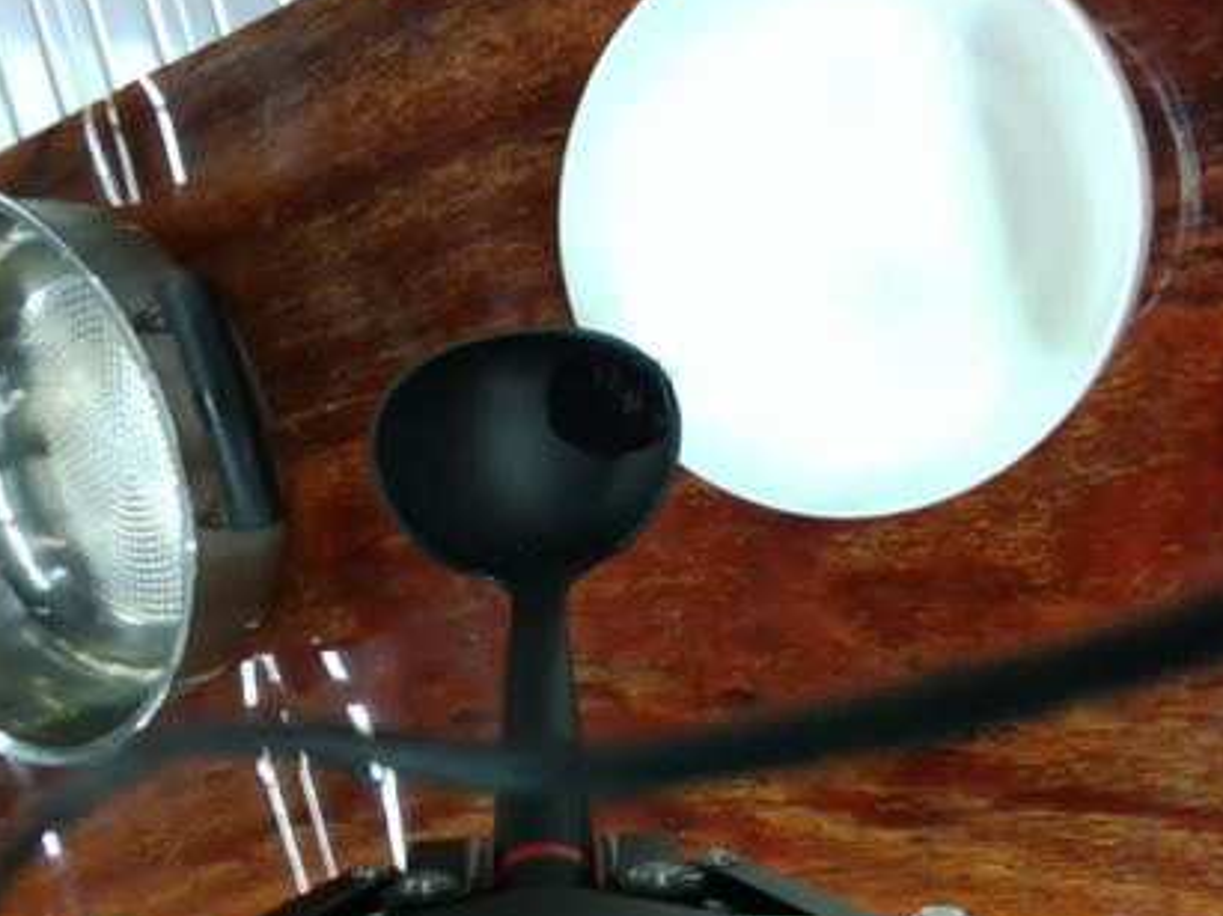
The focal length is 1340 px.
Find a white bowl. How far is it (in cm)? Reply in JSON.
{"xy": [855, 179], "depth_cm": 47.4}
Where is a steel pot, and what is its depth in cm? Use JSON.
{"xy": [43, 471], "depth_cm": 75.2}
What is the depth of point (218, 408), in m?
0.533
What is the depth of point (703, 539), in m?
0.553
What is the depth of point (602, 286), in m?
0.463
